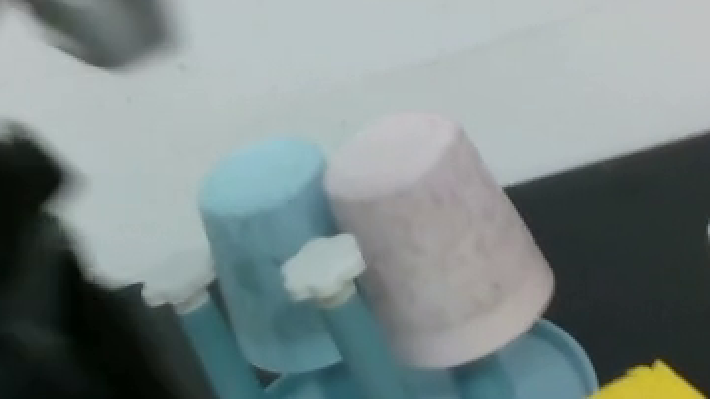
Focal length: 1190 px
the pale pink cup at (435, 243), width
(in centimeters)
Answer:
My estimate is 5.9 centimeters.
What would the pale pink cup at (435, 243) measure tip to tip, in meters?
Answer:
Best guess, 0.094 meters.
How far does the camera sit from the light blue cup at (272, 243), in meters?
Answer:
0.433 meters from the camera.
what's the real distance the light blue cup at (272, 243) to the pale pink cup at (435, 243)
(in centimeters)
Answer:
About 5.8 centimeters apart.
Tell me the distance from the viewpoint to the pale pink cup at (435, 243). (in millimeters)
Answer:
Approximately 418 millimeters.
